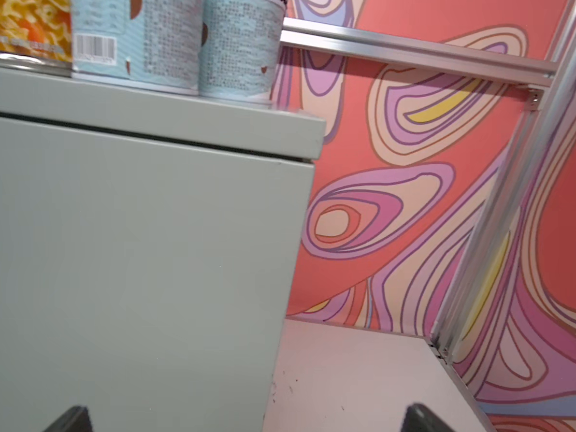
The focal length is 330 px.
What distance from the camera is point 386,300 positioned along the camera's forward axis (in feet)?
2.18

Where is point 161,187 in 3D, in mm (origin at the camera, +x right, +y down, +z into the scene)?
(-73, -15, 177)

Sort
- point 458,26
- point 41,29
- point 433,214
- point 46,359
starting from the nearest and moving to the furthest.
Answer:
1. point 41,29
2. point 46,359
3. point 458,26
4. point 433,214

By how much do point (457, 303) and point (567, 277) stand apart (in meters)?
0.19

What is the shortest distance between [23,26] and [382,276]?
24.30 inches

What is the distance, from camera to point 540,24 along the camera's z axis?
0.55 meters

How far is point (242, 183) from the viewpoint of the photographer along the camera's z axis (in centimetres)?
18.1

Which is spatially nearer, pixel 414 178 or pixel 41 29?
pixel 41 29

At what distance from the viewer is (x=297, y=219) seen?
0.623 ft

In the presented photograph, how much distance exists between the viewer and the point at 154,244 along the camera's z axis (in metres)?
0.19

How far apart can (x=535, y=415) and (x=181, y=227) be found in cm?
57.2

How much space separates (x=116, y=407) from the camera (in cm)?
22.4

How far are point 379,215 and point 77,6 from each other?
21.26 inches

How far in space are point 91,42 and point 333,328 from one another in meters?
0.57

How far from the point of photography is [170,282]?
0.20 m

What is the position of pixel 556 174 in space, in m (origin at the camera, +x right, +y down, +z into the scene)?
(0.384, -0.054, 0.531)

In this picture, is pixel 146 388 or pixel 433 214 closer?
pixel 146 388

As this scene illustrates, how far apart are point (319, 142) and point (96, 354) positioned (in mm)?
200

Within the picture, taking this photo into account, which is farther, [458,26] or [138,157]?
[458,26]

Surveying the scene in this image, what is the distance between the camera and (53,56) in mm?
187

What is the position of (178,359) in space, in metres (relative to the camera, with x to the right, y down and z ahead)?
(-0.077, 0.094, 0.214)

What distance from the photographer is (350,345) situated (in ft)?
1.90

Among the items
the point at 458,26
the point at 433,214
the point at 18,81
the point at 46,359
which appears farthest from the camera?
the point at 433,214
